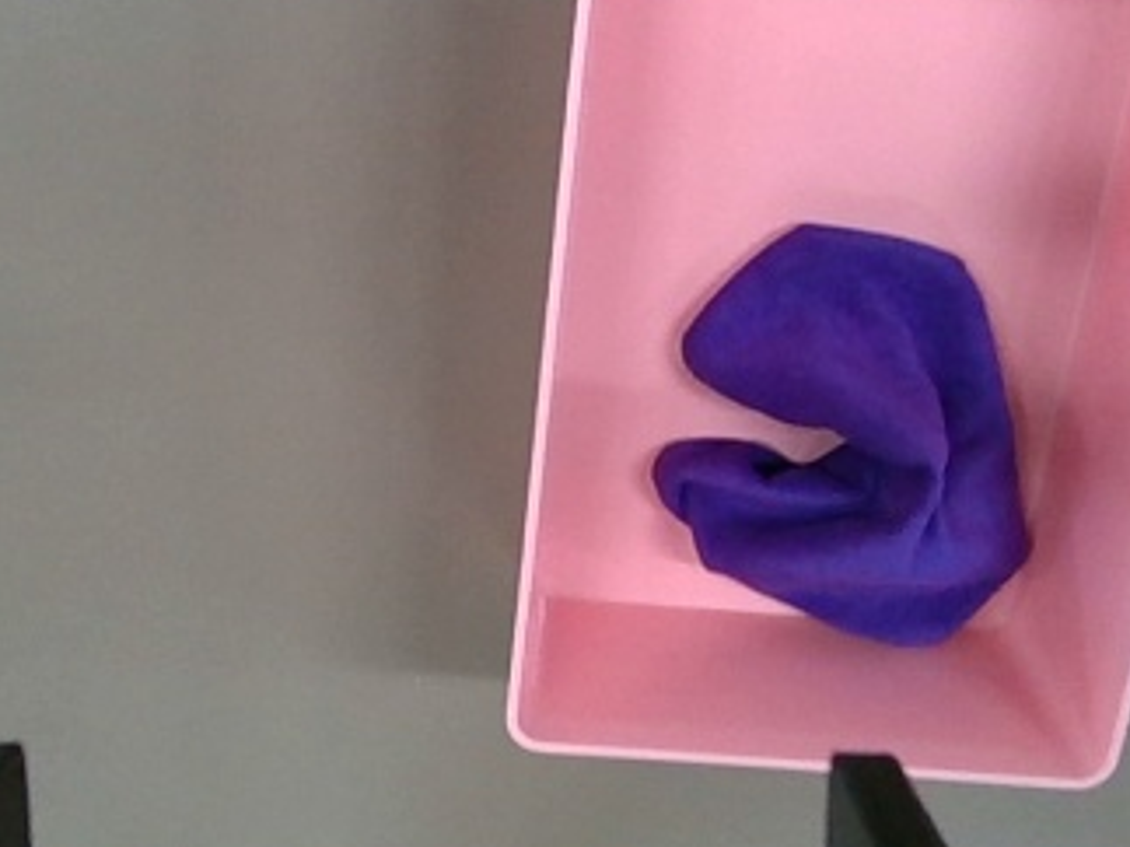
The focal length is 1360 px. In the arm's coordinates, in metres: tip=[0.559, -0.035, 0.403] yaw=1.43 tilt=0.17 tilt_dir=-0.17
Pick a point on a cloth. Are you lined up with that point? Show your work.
Cloth: pixel (855, 334)
Where the gripper would land: (500, 157)
Gap right in the picture ≈ 0.145 m
Gap up in the picture ≈ -0.072 m
Picture right, in the arm's axes = (cos(yaw), sin(yaw)) = (cos(1.43), sin(1.43)) = (0.140, 0.990)
Picture up, in the arm's axes = (-sin(yaw), cos(yaw)) = (-0.990, 0.140)
Move = gap right · picture right + gap up · picture up = 0.145 · (0.140, 0.990) + (-0.072) · (-0.990, 0.140) = (0.092, 0.133) m
New position = tip + move = (0.559, -0.035) + (0.092, 0.133) = (0.651, 0.098) m
Distance to move = √(0.092² + 0.133²) = 0.162 m
Lined up (within 0.02 m)? 0.162 ≥ 0.02, so no
